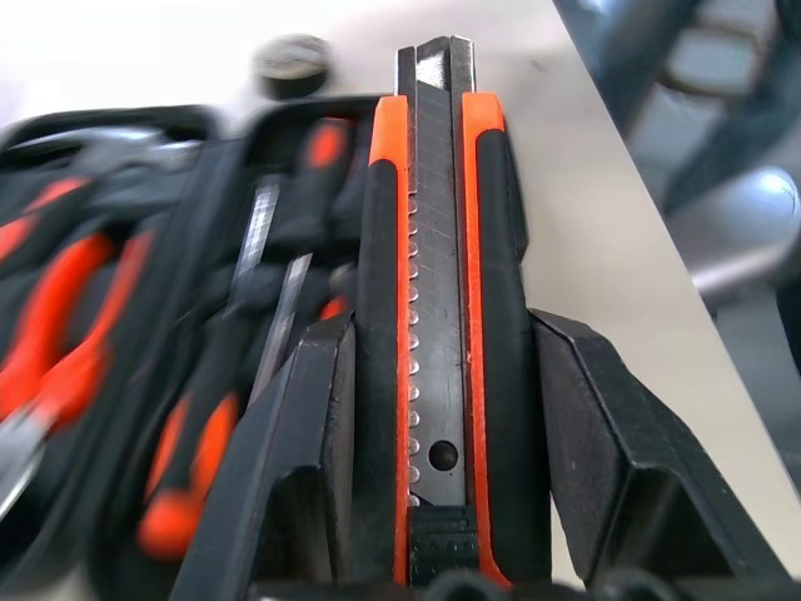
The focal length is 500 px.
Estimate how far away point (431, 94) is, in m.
0.12
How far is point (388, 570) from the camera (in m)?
0.07
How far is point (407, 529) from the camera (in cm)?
7.5
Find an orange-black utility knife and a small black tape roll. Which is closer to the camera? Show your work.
Orange-black utility knife: pixel (438, 314), depth: about 9.3 cm
Small black tape roll: pixel (290, 56), depth: about 28.2 cm
Comparison: 9.3 < 28.2
Closer to the camera: orange-black utility knife
